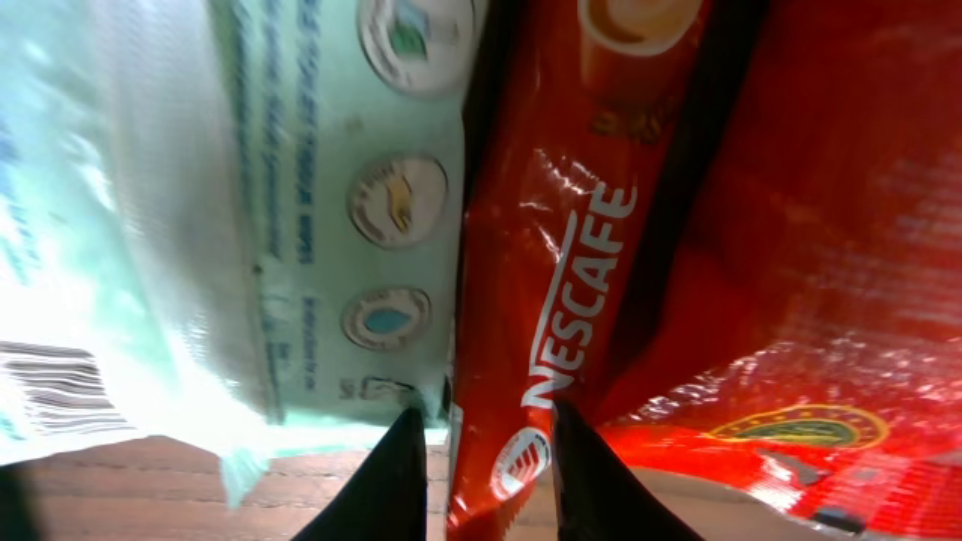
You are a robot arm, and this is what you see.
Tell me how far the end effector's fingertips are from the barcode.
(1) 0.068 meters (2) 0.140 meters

(1) 0.068 meters

